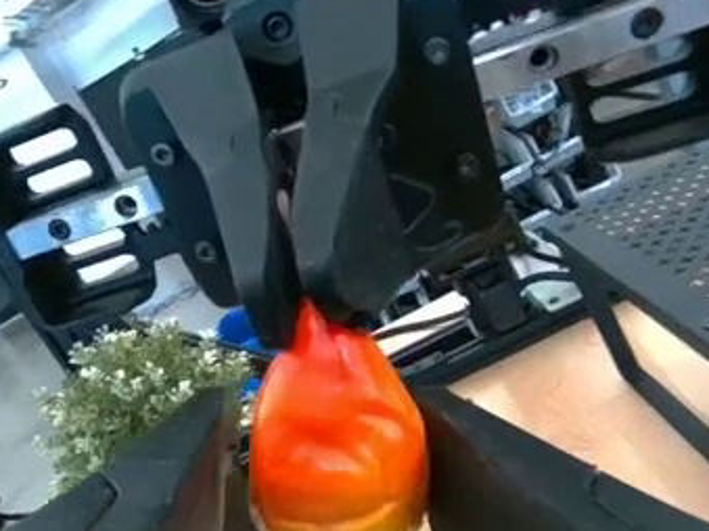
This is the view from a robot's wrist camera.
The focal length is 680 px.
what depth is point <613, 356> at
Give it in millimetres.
approximately 532 mm
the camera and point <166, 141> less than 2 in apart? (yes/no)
no
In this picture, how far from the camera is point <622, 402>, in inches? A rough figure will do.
approximately 20 in
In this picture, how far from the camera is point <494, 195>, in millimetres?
approximately 156 mm
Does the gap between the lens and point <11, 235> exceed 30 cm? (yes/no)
no
